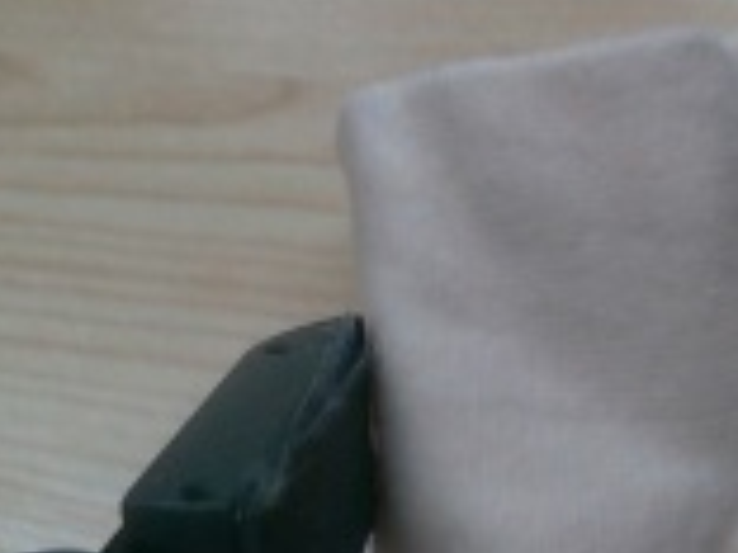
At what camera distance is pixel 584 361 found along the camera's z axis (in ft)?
0.29

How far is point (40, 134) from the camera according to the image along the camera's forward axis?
0.17m

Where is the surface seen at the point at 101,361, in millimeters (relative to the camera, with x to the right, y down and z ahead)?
(-33, 11, 143)

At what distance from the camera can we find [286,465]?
0.246 ft

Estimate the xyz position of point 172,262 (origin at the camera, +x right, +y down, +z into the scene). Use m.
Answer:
(-0.026, -0.002, 0.149)

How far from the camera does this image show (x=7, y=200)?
0.16 m

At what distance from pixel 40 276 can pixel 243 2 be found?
56mm

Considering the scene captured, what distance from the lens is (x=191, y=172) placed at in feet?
0.52

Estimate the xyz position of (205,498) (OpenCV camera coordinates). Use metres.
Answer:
(-0.010, 0.015, 0.071)

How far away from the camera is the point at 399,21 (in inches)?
6.51

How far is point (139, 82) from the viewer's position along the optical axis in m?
0.17

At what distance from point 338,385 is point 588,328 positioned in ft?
0.07

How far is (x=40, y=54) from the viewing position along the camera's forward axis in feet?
0.60

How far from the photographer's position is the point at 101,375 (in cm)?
14.1
